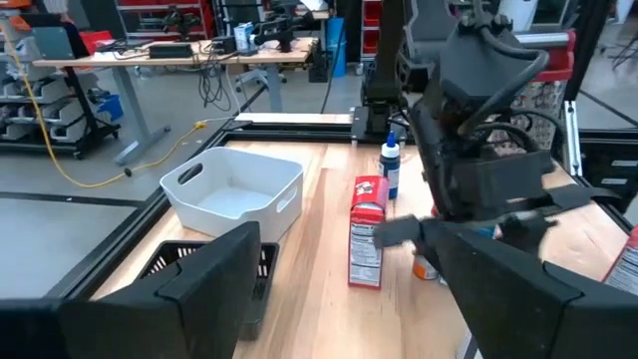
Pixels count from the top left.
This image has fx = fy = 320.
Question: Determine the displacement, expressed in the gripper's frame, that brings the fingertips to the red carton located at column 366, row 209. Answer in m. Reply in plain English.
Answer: The hand-frame displacement from the fingertips to the red carton located at column 366, row 209 is 0.036 m to the right, 0.089 m down and 0.216 m forward.

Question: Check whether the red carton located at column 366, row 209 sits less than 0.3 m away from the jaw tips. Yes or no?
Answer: Yes.

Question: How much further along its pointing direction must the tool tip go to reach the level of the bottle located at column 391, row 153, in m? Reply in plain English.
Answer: Counting only the direction the gripper points, the bottle located at column 391, row 153 is ahead of the jaw tips by 0.407 m.

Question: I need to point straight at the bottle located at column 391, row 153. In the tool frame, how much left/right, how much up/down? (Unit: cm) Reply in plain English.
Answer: The in-plane displacement from the gripper axis to the bottle located at column 391, row 153 amounts to 10.0 cm to the right and 7.7 cm down.

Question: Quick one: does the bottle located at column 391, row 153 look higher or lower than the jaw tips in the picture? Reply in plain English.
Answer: In the picture, the bottle located at column 391, row 153 appears higher than the jaw tips.

